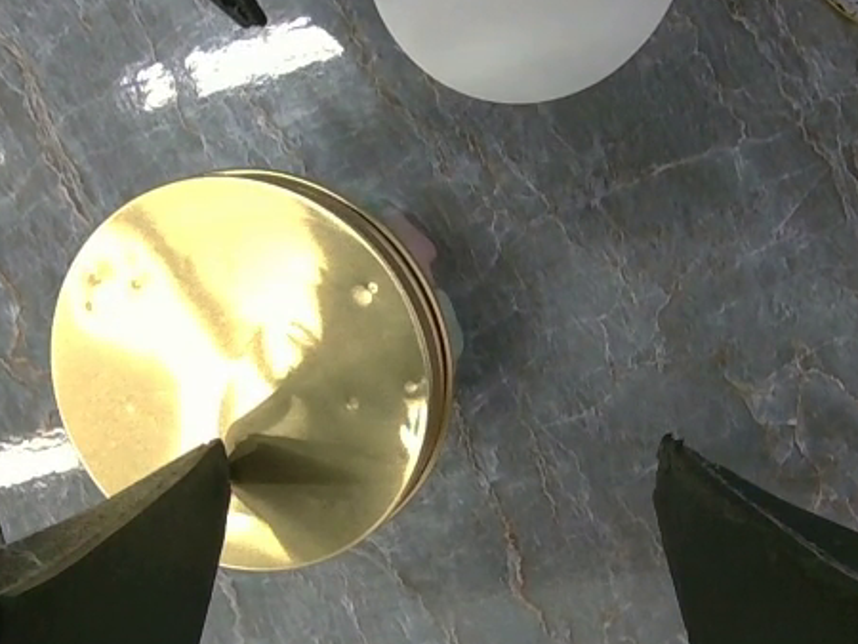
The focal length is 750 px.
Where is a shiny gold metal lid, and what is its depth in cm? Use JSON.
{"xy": [241, 311], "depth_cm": 14.3}
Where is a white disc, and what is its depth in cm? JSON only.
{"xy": [517, 2], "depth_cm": 18.8}
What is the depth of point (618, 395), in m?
0.207
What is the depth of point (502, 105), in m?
0.194
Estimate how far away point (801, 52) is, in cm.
18.2
